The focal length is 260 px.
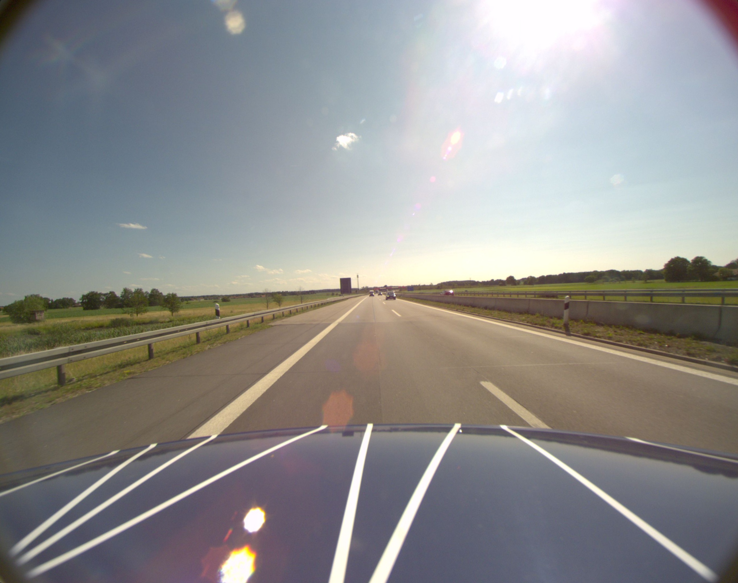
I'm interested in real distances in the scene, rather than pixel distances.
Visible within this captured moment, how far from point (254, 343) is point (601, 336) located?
36.1ft

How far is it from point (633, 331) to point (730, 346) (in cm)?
206

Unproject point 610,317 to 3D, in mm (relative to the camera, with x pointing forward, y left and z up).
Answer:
(8506, -7863, -746)

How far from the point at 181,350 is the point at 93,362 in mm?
3835

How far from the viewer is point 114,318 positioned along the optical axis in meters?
57.6

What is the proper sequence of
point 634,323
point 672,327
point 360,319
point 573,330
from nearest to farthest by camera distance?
point 672,327 < point 634,323 < point 573,330 < point 360,319

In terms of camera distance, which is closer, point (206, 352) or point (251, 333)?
point (206, 352)

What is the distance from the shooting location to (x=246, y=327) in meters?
13.7

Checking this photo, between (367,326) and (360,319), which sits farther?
(360,319)

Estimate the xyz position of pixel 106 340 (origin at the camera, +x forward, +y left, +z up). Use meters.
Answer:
(23.54, 23.97, -4.16)

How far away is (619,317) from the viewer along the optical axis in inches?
322

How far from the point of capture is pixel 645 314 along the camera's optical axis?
7412mm

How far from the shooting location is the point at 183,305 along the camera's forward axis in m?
79.6

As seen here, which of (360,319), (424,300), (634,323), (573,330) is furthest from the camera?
(424,300)

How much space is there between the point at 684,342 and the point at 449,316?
1026cm

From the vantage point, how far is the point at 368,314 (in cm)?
1942

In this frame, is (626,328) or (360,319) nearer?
(626,328)

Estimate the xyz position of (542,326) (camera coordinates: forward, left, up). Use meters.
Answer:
(10.04, -6.65, -1.24)

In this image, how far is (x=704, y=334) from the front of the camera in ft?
19.8

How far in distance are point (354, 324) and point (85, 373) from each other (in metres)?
9.49

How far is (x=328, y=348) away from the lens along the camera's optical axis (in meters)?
7.77

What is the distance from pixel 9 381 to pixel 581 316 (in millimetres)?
14427

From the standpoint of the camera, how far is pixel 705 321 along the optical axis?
6076 millimetres
